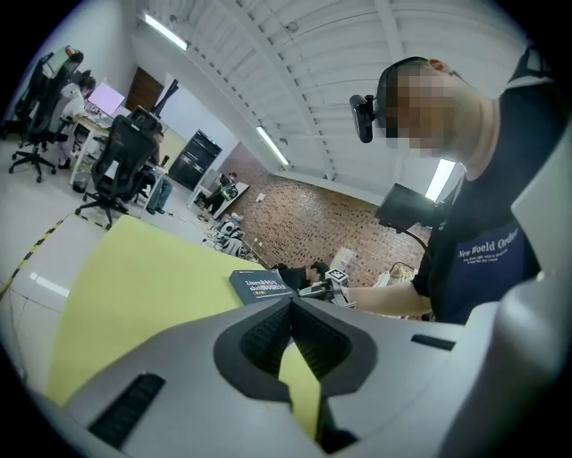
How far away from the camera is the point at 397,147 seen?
135.6 centimetres

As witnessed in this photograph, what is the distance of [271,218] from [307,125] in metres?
2.43

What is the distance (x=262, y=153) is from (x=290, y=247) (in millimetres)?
2949

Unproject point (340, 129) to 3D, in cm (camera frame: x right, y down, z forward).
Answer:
(85.6, -173.1, 190.8)

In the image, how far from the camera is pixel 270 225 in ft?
12.02

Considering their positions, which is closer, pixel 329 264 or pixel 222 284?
pixel 222 284

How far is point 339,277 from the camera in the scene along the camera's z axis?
460 millimetres

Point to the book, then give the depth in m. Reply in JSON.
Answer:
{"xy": [262, 287], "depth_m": 0.383}

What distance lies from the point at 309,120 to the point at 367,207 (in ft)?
6.60

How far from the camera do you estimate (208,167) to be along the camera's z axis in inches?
278.63

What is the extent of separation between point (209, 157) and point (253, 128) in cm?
557.4

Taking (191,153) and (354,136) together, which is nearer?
(354,136)

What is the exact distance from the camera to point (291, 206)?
3.56 meters

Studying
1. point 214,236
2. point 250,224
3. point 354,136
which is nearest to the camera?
point 354,136

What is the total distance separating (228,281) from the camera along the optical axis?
379 millimetres

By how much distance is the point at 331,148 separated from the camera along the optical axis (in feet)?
8.13

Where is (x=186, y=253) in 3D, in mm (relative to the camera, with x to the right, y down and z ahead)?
(-320, 70, 360)

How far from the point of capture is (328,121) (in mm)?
1882
